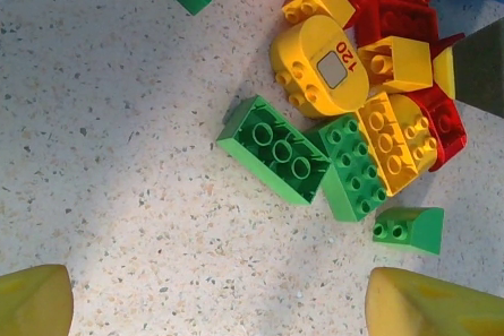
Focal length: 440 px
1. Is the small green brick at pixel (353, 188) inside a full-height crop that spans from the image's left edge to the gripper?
no
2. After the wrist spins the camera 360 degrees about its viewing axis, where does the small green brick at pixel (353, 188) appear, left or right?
right
